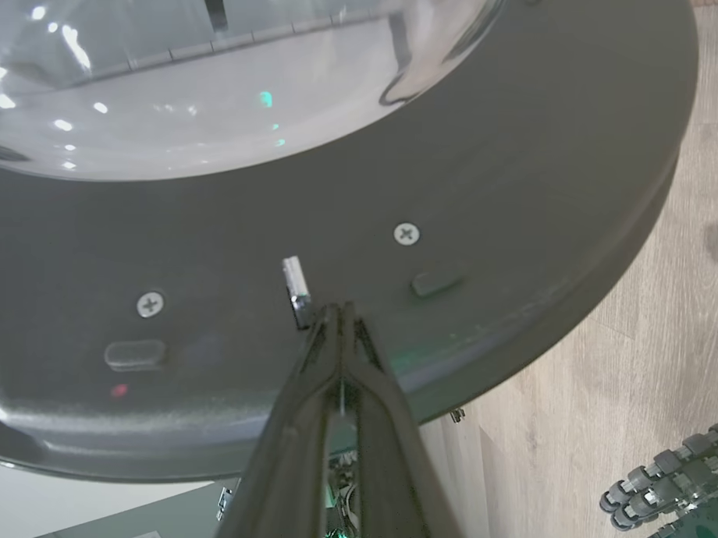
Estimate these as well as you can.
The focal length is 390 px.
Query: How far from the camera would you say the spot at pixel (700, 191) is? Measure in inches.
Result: 17.6 in
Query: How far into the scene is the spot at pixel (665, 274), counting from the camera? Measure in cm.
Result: 51.8 cm
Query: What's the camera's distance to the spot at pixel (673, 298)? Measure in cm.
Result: 51.3 cm
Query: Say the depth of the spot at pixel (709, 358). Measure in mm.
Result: 480 mm
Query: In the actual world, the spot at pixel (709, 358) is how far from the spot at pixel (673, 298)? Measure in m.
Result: 0.083 m
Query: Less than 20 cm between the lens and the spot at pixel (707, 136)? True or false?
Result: false
